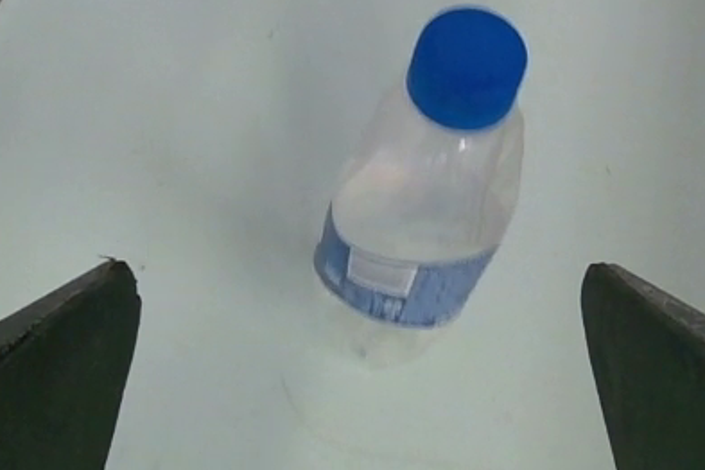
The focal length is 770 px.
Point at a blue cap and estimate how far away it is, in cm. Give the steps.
Pixel: (469, 51)
Edges: (448, 125), (486, 11)
Apparent size = √((486 - 448)² + (125 - 11)²) = 120 px
True size ≈ 3.2 cm
Distance = focal length × true size / apparent size = 770 × 3.2 / 120 = 20.5 cm
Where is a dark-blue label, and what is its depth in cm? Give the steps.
Pixel: (409, 295)
Edges: (314, 256), (469, 293)
Apparent size = √((469 - 314)² + (293 - 256)²) = 159 px
True size ≈ 6.6 cm
Distance = focal length × true size / apparent size = 770 × 6.6 / 159 = 32.0 cm
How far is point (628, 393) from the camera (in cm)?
12.2
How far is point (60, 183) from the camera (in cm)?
42.2
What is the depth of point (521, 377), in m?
0.400
